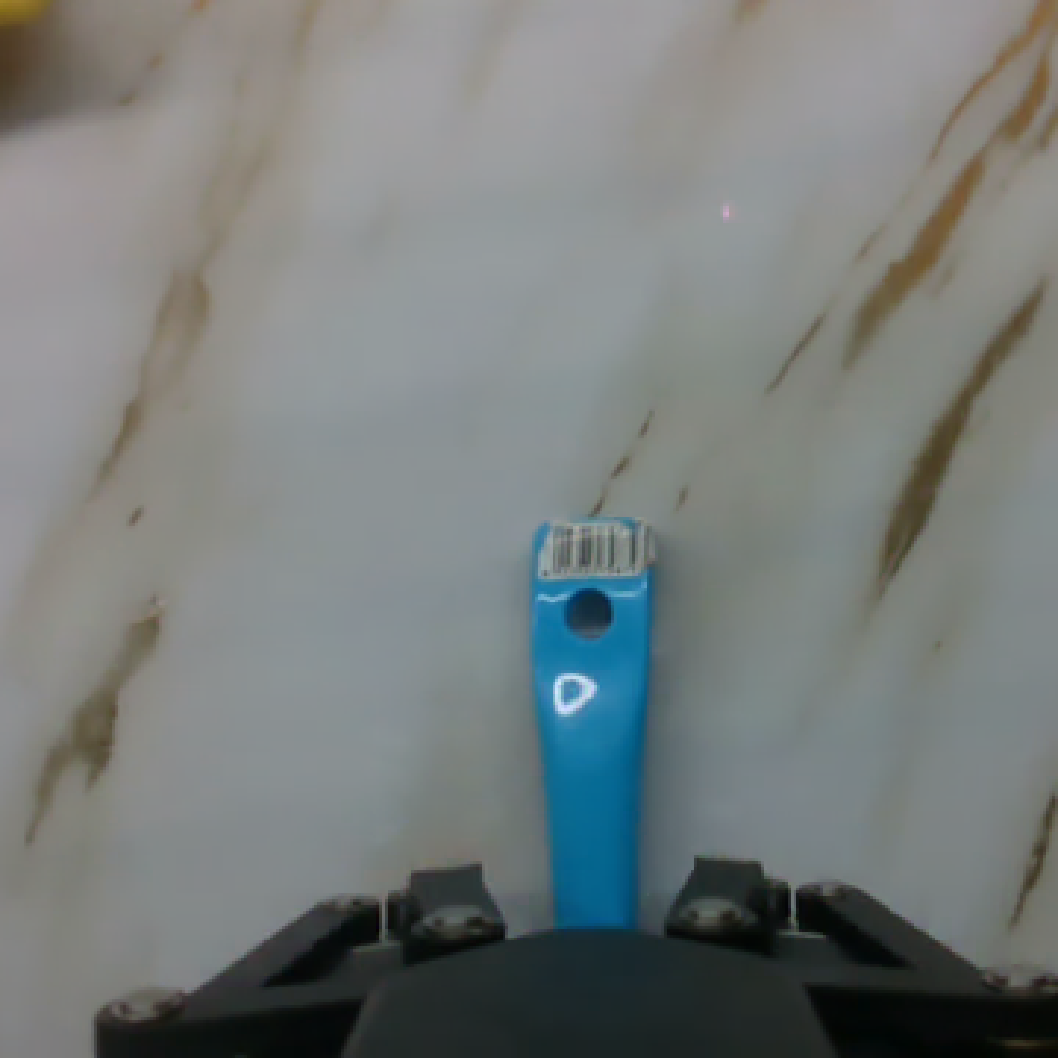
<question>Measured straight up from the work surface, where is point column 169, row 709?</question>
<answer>about 0.0 in</answer>
